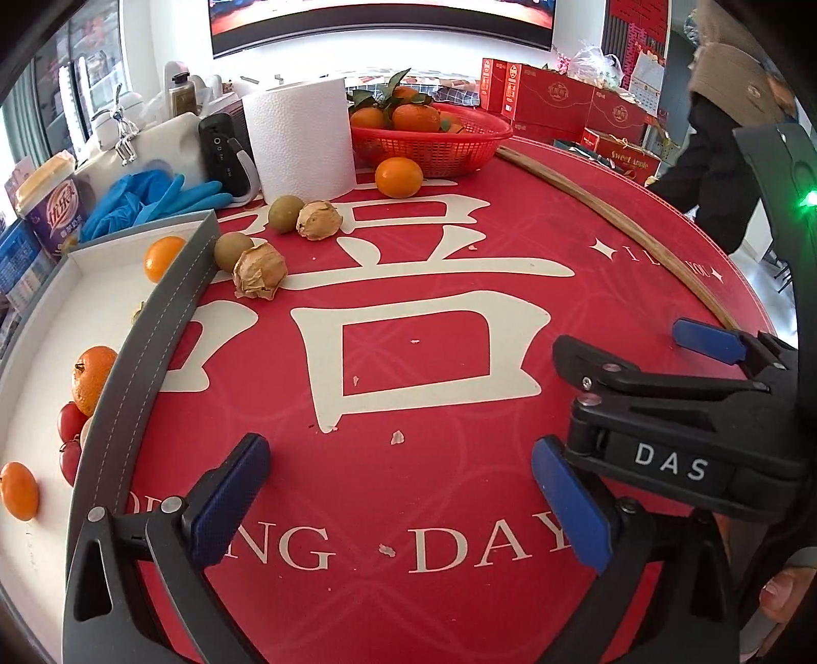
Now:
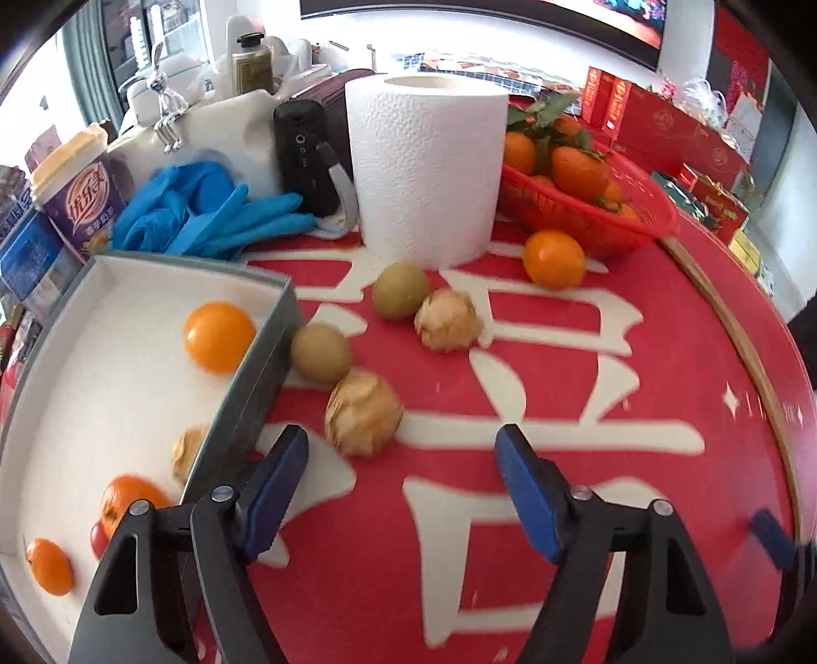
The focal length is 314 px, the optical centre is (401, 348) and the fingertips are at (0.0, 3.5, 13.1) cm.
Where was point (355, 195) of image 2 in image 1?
[255, 167]
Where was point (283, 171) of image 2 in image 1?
[207, 167]
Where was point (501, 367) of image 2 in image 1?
[361, 241]
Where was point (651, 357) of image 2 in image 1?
[498, 223]
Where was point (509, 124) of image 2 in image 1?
[359, 102]
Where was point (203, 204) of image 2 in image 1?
[151, 198]
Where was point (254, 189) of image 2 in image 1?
[187, 182]
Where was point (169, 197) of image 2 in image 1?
[127, 197]
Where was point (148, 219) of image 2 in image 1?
[111, 215]
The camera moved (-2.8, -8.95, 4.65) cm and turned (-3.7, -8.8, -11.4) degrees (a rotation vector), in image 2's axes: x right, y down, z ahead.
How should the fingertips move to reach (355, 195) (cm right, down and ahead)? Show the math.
In image 1: (255, 167)
Lens distortion: too large to triangulate
Estimated depth ≈ 15.8 cm
Right of the camera ≈ -2.5 cm
Down from the camera ≈ -8.5 cm
Offset = (right, down, depth) - fingertips = (-2.5, -8.5, 15.8) - (0.0, 3.5, 13.1) = (-2.5, -12.0, 2.7) cm
Between the fingers? no
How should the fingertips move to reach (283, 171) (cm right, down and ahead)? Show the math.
In image 1: (207, 167)
Lens distortion: too large to triangulate
Estimated depth ≈ 17.1 cm
Right of the camera ≈ -7.7 cm
Down from the camera ≈ -11.5 cm
Offset = (right, down, depth) - fingertips = (-7.7, -11.5, 17.1) - (0.0, 3.5, 13.1) = (-7.7, -15.0, 4.0) cm
Between the fingers? no
